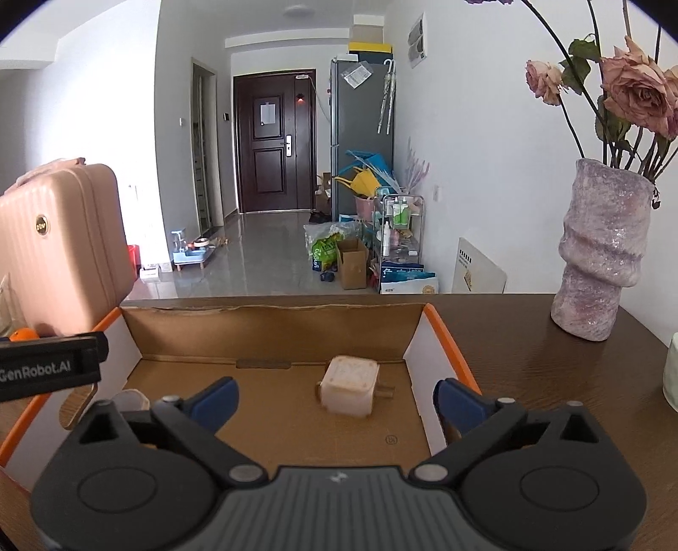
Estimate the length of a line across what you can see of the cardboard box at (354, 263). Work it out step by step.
Actual size ≈ 20.2 cm
Edges: (337, 265), (366, 262)
Apparent size = √((366 − 337)² + (265 − 262)²) = 29 px
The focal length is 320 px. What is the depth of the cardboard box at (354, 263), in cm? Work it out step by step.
Depth = focal length × actual size ÷ apparent size = 320 × 20.2 ÷ 29 = 222.9 cm
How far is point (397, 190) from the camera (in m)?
1.976
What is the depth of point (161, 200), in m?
2.282
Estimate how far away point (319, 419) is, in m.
0.257
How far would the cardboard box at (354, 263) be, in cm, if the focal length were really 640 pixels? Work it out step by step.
Depth = focal length × actual size ÷ apparent size = 640 × 20.2 ÷ 29 = 445.8 cm
